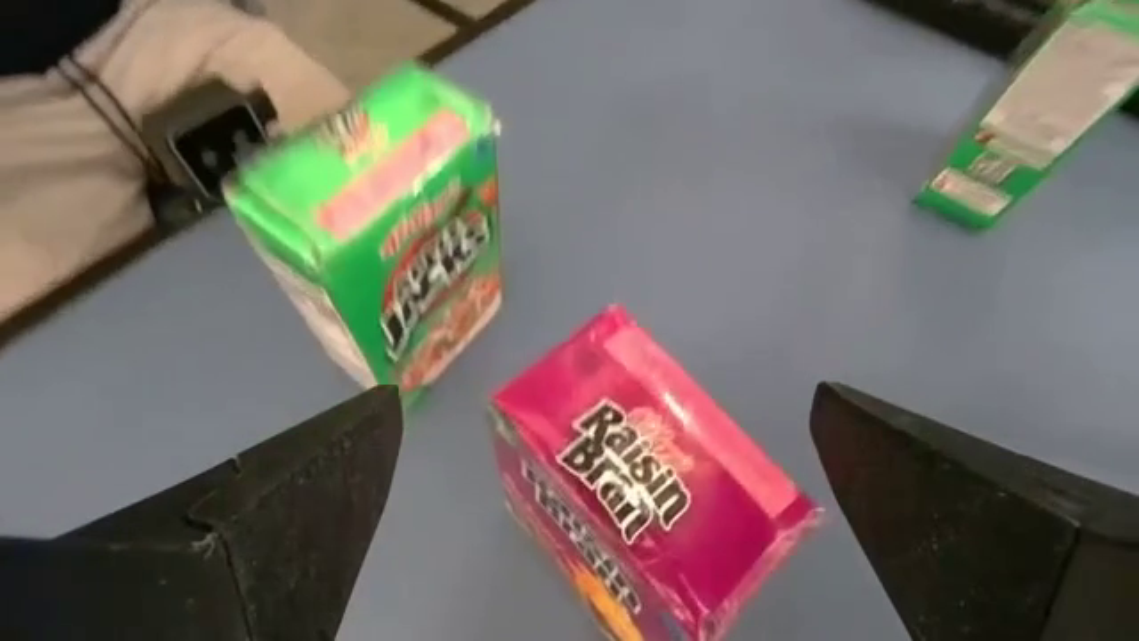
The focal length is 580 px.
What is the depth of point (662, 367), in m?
0.141
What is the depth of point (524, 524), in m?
0.229
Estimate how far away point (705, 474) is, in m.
0.126
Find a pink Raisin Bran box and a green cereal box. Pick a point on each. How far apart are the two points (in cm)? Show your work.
Pink Raisin Bran box: at (666, 515), depth ≈ 12.1 cm
Green cereal box: at (365, 202), depth ≈ 16.4 cm
Gap in the image plane ≈ 10.8 cm
Depth gap = 16.4 − 12.1 = 4.3 cm
Distance = √(gap in the image plane² + depth gap²) = √(10.8² + 4.3²) = 11.6 cm
